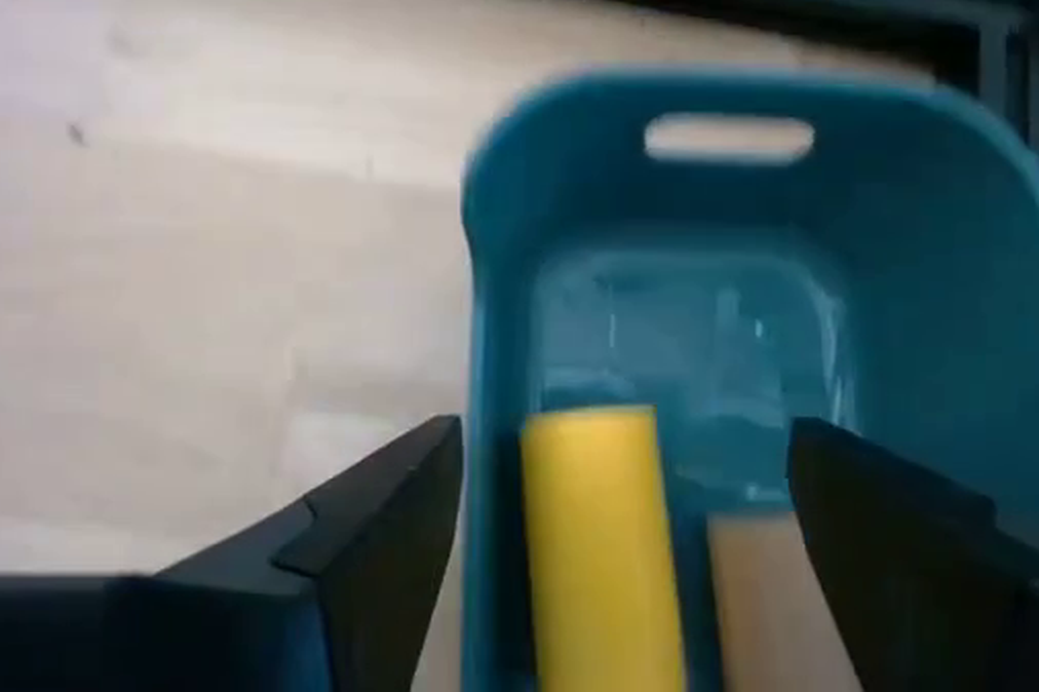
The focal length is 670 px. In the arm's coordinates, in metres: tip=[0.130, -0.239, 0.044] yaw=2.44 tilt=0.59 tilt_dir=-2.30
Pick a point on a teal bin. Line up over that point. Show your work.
Teal bin: at (970, 323)
Going straight down, the gripper lands at: (611, 445)
Gap right in the image: about 0.071 m
Gap up in the image: about 0.023 m
Image right, in the arm's axes = (cos(yaw), sin(yaw)) = (cos(2.44), sin(2.44)) = (-0.764, 0.645)
Image up, in the arm's axes = (-sin(yaw), cos(yaw)) = (-0.645, -0.764)
Move = gap right * image right + gap up * image up = 0.071 * (-0.764, 0.645) + 0.023 * (-0.645, -0.764) = (-0.069, 0.028) m
New position = tip + move = (0.130, -0.239) + (-0.069, 0.028) = (0.061, -0.211) m
Length of the move = sqrt((-0.069)^2 + 0.028^2) = 0.074 m
Already lined up (within 0.02 m)? 0.074 >= 0.02, so no
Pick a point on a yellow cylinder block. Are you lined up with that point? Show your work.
Yellow cylinder block: at (596, 528)
Going straight down, the gripper lands at: (611, 445)
Gap right in the image: about -0.003 m
Gap up in the image: about -0.015 m
Image right, in the arm's axes = (cos(yaw), sin(yaw)) = (cos(2.44), sin(2.44)) = (-0.764, 0.645)
Image up, in the arm's axes = (-sin(yaw), cos(yaw)) = (-0.645, -0.764)
Move = gap right * image right + gap up * image up = -0.003 * (-0.764, 0.645) + (-0.015) * (-0.645, -0.764) = (0.012, 0.010) m
New position = tip + move = (0.130, -0.239) + (0.012, 0.010) = (0.142, -0.229) m
Length of the move = sqrt(0.012^2 + 0.010^2) = 0.016 m
Lined up (within 0.02 m)? 0.016 < 0.02, so yes
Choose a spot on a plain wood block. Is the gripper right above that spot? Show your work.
Plain wood block: at (775, 590)
Going straight down, the gripper lands at: (611, 445)
Gap right in the image: about 0.035 m
Gap up in the image: about -0.029 m
Image right, in the arm's axes = (cos(yaw), sin(yaw)) = (cos(2.44), sin(2.44)) = (-0.764, 0.645)
Image up, in the arm's axes = (-sin(yaw), cos(yaw)) = (-0.645, -0.764)
Move = gap right * image right + gap up * image up = 0.035 * (-0.764, 0.645) + (-0.029) * (-0.645, -0.764) = (-0.008, 0.045) m
New position = tip + move = (0.130, -0.239) + (-0.008, 0.045) = (0.122, -0.194) m
Length of the move = sqrt((-0.008)^2 + 0.045^2) = 0.046 m
Lined up (within 0.02 m)? 0.046 >= 0.02, so no
